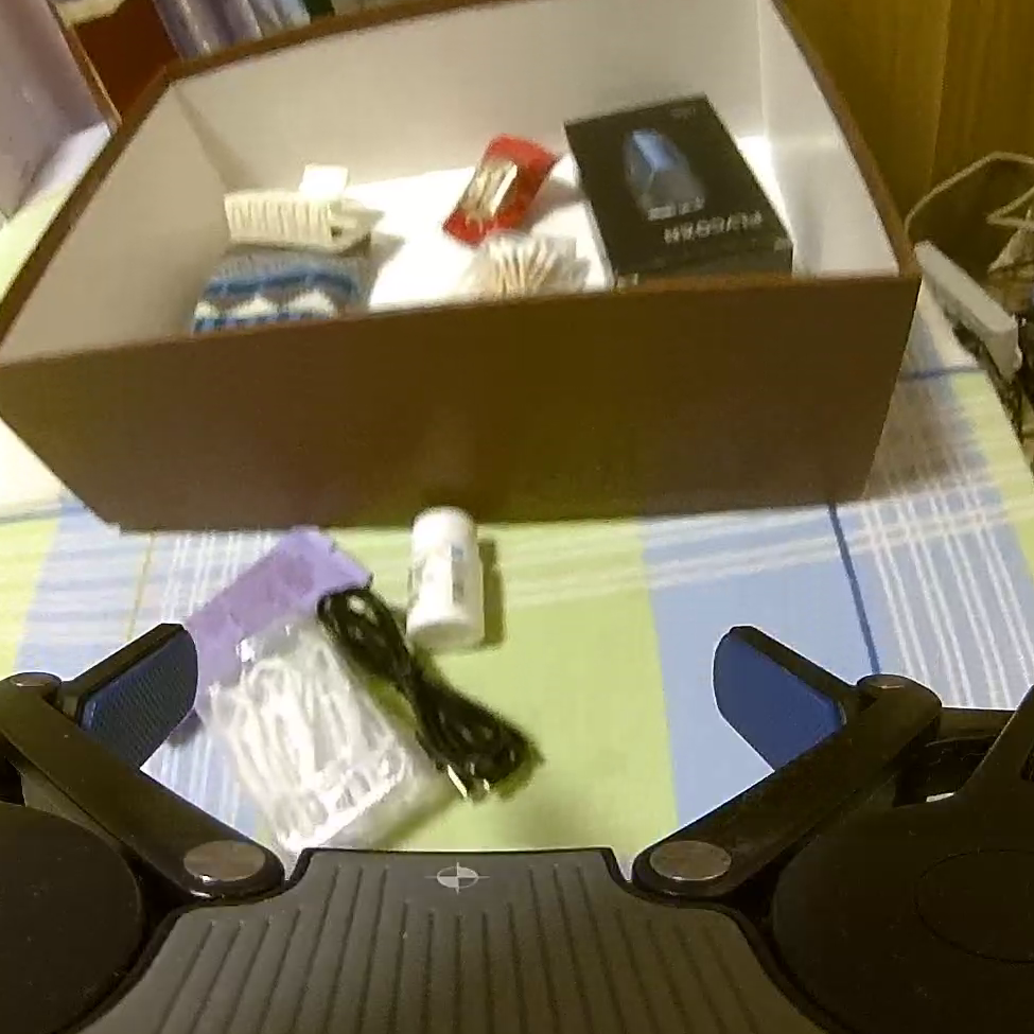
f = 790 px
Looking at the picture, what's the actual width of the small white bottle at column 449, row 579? 2.7 centimetres
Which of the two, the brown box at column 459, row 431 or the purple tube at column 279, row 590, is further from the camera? The purple tube
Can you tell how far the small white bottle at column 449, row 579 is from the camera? 27.6 centimetres
